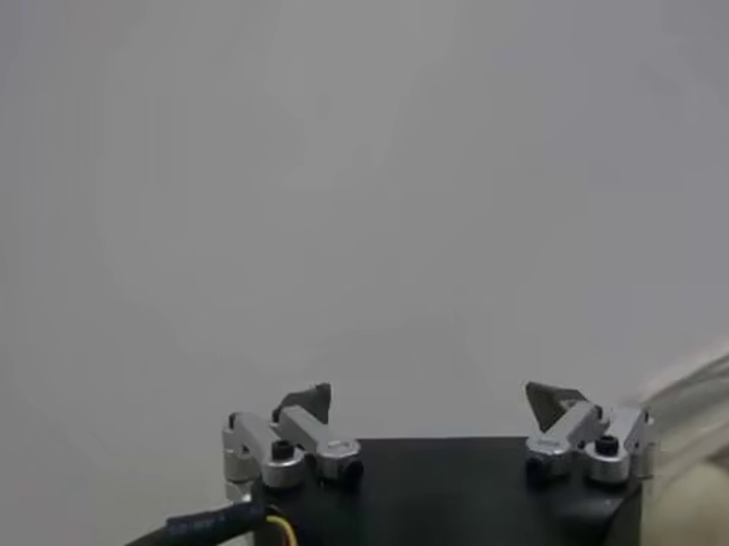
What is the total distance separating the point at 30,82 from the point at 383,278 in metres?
0.50

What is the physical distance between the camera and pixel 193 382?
0.58 meters

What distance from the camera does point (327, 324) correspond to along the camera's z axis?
585 millimetres

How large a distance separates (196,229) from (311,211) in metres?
0.14

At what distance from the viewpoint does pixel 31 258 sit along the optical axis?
606mm

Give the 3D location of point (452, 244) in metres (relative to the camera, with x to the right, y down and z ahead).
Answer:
(0.108, -0.035, 0.594)

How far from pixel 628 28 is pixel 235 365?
0.67m

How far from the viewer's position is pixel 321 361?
580mm

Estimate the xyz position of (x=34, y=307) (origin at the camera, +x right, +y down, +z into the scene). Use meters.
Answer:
(-0.384, 0.041, 0.598)

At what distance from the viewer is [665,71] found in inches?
24.11

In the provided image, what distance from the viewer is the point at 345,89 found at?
62.5cm

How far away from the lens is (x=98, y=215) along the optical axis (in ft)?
2.00

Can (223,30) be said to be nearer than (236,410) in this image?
No

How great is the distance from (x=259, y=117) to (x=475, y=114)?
274mm

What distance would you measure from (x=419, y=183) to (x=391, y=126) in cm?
8.1

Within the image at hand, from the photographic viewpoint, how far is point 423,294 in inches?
23.10

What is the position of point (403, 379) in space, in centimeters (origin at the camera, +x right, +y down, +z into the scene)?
(4.6, 12.5, 57.4)

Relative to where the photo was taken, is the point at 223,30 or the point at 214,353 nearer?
the point at 214,353

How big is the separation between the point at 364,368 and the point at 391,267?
4.89 inches

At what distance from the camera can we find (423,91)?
62.1 cm
